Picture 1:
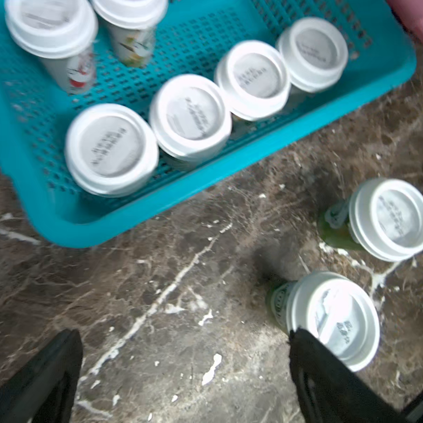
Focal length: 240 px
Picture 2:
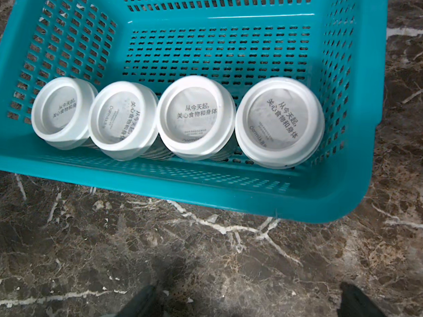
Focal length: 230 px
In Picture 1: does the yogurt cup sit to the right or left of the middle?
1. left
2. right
1.

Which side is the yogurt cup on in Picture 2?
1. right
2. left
1.

